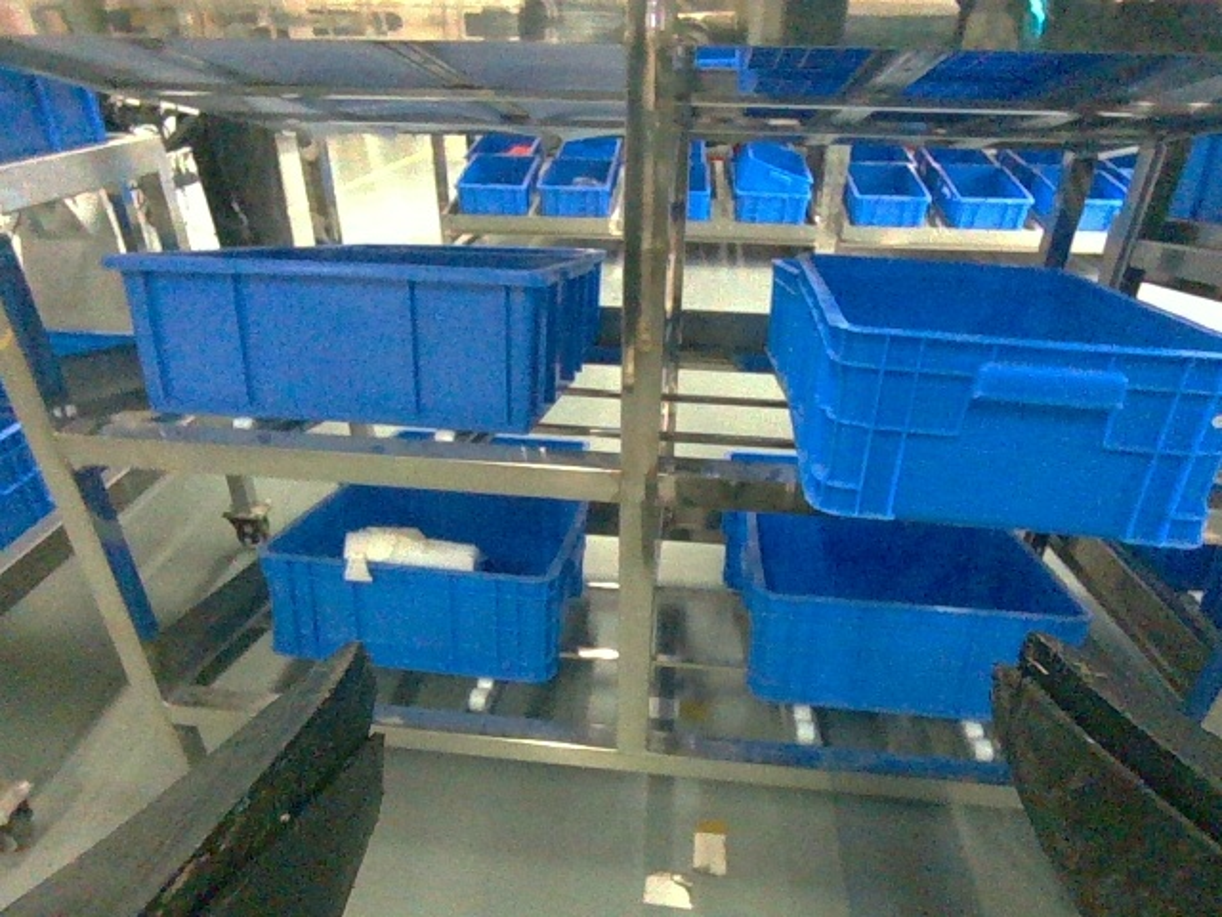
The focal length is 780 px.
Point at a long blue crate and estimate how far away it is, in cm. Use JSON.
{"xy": [354, 337], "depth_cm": 80.9}
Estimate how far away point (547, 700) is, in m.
1.21
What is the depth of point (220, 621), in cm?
117.9
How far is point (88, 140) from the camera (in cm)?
125.0
